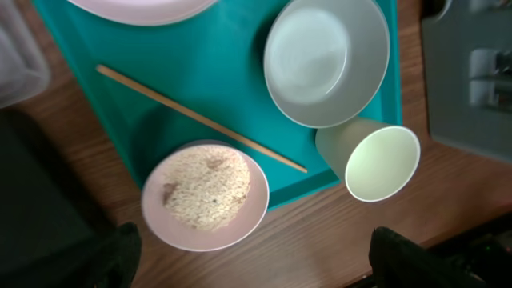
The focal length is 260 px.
From the fingertips, the distance to the chopstick comes to 212 mm.
The distance separating the bowl located at <326, 60> from the fingertips is 226 mm.
